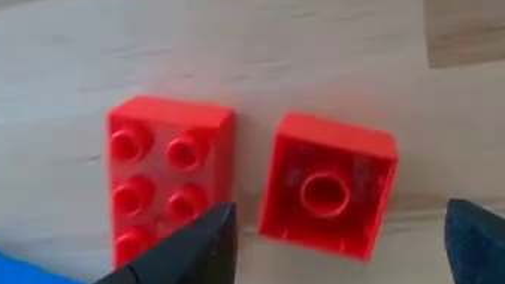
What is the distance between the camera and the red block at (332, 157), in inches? ~5.2in
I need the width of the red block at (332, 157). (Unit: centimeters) ~3.2cm
